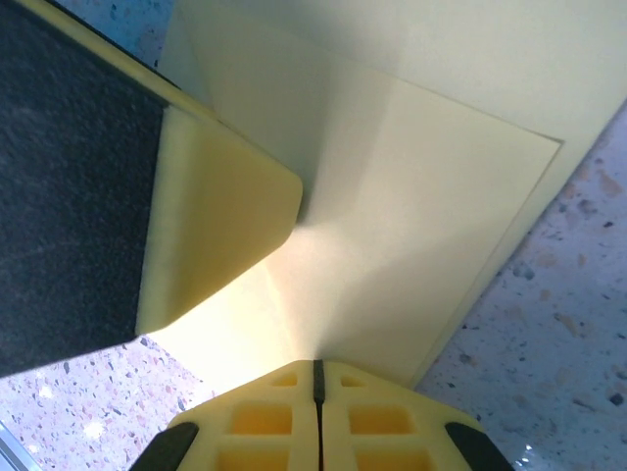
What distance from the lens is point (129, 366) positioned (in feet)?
0.419

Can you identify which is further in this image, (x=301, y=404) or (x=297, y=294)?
(x=297, y=294)

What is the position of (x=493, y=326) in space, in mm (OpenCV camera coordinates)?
(35, 17, 75)

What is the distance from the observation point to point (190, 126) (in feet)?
0.161

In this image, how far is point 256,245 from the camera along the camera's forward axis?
7.4 centimetres

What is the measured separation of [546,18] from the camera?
0.204 feet

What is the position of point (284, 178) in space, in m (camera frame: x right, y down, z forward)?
(-0.006, -0.012, 0.074)

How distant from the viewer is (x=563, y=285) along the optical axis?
6.8 cm

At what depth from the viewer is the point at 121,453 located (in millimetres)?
139

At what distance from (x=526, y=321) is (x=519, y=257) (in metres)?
0.012

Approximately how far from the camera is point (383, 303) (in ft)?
0.275

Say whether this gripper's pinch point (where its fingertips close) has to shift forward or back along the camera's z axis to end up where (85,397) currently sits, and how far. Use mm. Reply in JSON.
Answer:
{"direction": "forward", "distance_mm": 50}

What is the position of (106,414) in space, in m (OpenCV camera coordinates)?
(-0.076, 0.064, 0.139)

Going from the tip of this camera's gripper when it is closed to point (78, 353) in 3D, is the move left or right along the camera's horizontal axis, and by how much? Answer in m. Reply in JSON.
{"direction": "left", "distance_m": 0.036}

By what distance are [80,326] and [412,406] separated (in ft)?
0.182

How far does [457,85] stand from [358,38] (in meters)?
0.022

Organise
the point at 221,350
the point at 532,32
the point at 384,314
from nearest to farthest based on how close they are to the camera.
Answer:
the point at 532,32
the point at 384,314
the point at 221,350

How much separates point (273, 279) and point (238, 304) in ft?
0.046

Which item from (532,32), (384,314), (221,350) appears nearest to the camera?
(532,32)

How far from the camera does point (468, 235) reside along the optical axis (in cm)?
7.4

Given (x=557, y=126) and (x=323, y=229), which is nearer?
(x=557, y=126)

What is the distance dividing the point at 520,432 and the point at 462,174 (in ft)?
0.173

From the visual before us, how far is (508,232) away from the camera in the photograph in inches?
2.77

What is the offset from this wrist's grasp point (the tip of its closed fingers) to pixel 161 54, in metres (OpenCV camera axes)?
(-0.041, -0.082, 0.005)

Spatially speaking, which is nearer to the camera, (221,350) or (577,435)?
(577,435)

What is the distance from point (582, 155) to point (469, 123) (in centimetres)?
1.9

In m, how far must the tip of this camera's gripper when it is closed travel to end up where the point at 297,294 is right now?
0.022
